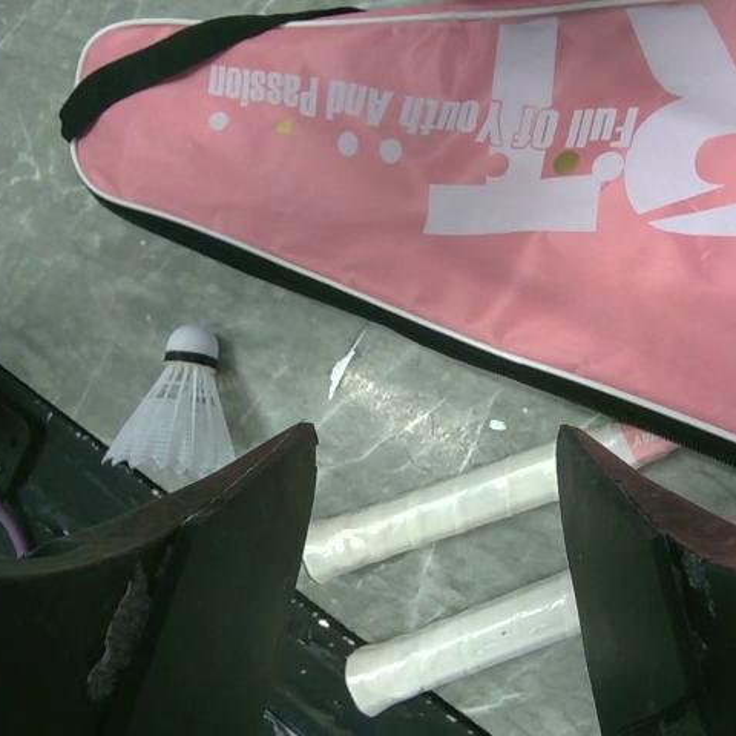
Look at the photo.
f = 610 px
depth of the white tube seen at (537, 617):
26.3 cm
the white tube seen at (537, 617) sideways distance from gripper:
4.2 cm right
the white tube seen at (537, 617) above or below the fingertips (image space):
Below
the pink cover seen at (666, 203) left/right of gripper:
Right
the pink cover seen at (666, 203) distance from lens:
24.3 cm
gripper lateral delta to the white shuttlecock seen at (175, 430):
13.8 cm left
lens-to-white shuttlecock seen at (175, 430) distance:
30.6 cm
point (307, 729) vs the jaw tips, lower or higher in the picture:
Lower
